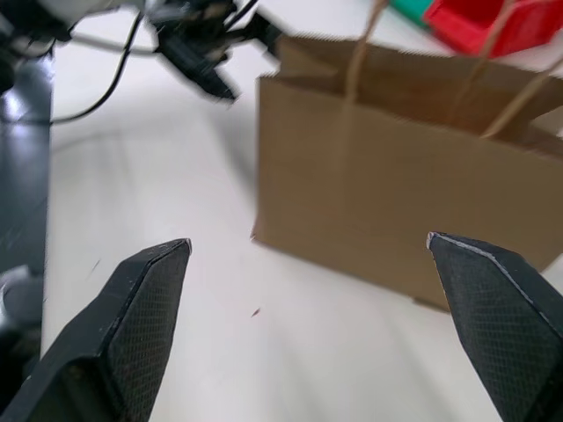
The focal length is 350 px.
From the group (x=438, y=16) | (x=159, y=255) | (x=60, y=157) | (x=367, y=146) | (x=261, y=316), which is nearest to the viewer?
(x=159, y=255)

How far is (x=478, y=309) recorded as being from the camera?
78 mm

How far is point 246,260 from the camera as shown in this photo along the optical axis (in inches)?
11.77

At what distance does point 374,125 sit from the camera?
0.191 metres

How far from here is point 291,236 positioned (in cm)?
27.6

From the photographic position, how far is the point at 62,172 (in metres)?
0.362

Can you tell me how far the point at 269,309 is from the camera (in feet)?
0.883

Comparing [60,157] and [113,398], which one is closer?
[113,398]

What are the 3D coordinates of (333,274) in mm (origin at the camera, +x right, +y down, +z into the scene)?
(47, 53, 286)

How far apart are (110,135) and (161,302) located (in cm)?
36.6

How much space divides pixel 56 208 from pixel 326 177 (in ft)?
0.891

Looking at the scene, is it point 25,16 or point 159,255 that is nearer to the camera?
point 159,255

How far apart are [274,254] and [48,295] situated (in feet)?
0.625

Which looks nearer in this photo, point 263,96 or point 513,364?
point 513,364

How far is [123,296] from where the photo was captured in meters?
0.066

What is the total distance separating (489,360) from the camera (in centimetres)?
7.4

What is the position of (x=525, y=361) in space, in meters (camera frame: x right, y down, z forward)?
(0.046, 0.028, 0.063)

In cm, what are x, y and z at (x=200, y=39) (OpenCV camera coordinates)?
(-5.9, -13.1, 26.4)

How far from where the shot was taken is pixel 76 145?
0.382 m

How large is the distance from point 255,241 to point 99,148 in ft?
0.697

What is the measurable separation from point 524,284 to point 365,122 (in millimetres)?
141

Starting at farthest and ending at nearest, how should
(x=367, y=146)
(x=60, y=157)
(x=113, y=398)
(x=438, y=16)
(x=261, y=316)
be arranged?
(x=438, y=16) → (x=60, y=157) → (x=261, y=316) → (x=367, y=146) → (x=113, y=398)
